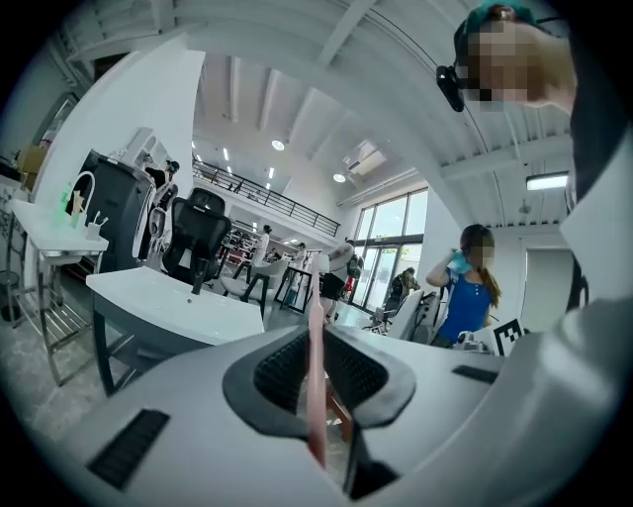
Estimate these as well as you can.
> what is distance of point [221, 128] to the camera
Answer in a sentence.
It's roughly 4.41 m from the lens.
> Give me the range from the camera to point [333, 178]. Answer in a sentence.
Its depth is about 6.06 m.
> Q: distance between point [421, 221] and point [383, 222]? Answer in a sentence.
It comes to 1.60 m.
